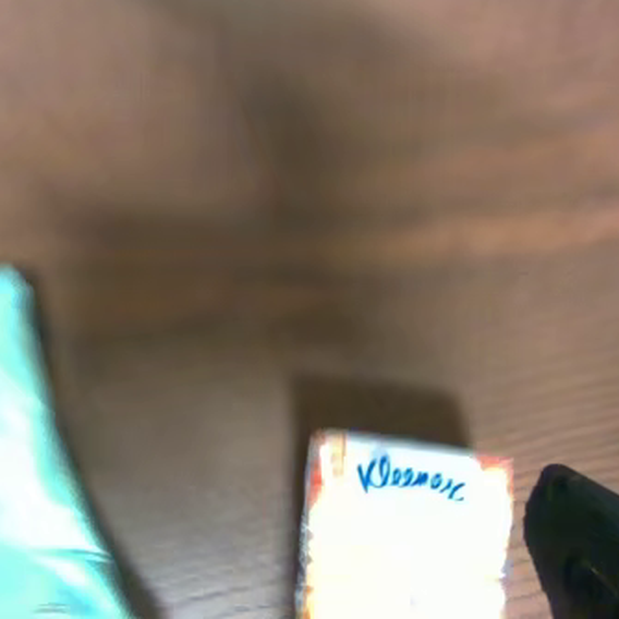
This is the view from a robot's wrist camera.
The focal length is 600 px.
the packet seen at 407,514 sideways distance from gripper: 4.6 cm right
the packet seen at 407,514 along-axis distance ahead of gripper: 4.5 cm
